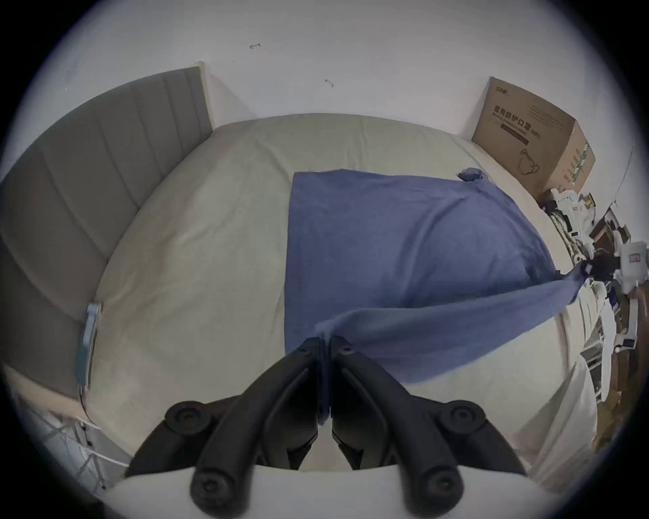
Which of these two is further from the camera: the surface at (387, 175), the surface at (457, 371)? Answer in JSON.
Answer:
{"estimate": "surface at (387, 175)"}
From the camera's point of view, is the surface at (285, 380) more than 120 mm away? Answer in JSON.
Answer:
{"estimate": false}
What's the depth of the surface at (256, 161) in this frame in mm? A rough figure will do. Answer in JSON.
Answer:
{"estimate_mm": 426}
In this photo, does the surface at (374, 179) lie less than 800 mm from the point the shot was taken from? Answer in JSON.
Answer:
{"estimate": true}
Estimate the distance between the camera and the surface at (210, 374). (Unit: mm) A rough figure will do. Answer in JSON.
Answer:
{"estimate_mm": 165}
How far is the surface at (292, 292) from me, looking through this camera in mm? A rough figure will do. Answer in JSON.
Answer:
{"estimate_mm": 225}
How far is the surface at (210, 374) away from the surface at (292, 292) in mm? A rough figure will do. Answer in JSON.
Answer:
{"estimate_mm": 140}
